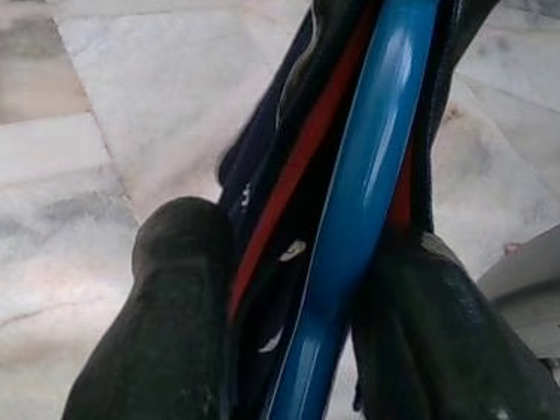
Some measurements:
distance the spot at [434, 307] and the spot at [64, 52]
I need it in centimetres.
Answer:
110.9 cm.
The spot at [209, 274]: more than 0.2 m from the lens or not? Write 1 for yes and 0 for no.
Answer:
0
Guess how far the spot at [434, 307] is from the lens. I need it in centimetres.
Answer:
7.2 cm.
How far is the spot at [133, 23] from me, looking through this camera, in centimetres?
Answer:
111.5 cm.
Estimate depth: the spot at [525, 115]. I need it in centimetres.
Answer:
111.5 cm.
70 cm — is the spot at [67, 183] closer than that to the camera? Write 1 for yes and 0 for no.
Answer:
0
